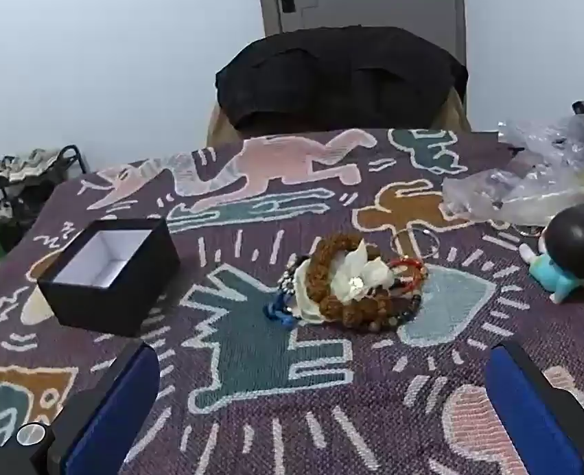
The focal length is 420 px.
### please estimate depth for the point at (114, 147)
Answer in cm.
It's 193.9 centimetres away.

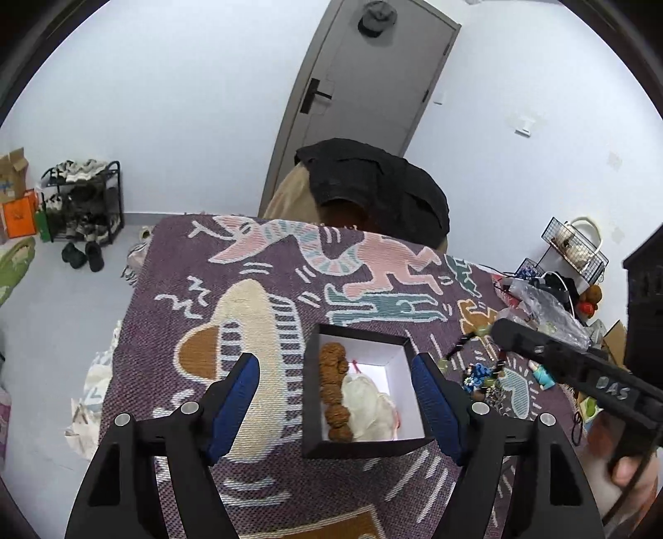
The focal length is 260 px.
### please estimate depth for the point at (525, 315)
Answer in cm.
It's 45.7 centimetres away.

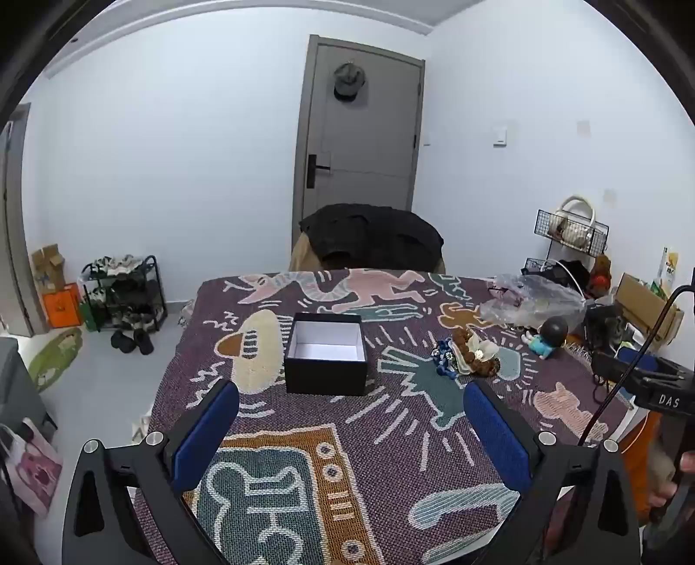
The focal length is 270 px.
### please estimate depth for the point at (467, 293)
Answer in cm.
It's 68.2 centimetres away.

